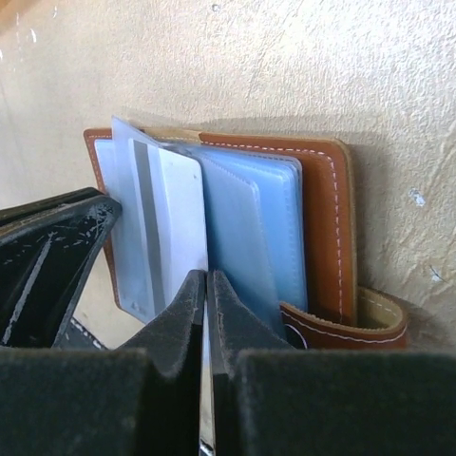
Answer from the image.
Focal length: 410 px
Q: Say whether the arm needs to shift left or right to align with the brown wallet at (355, 318).
A: right
Q: What's the range from the camera to the brown wallet at (355, 318)? I need it in centimeters. Digits only.
A: 11.3
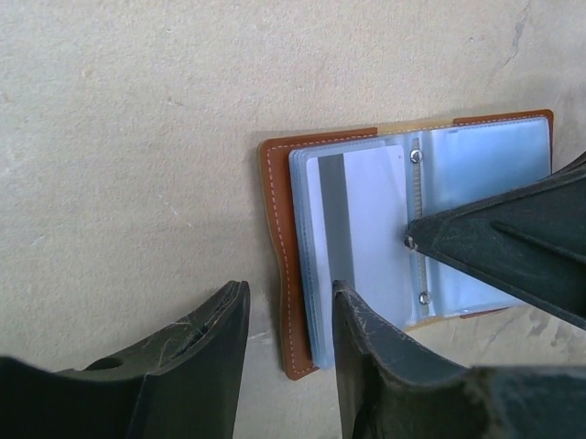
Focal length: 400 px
Q: Say whether the arm needs to shift left or right to align with the wallet at (356, 180).
A: right
Q: What's the range from the camera to the wallet at (356, 180)? I need it in centimeters. Digits only.
A: 16.7
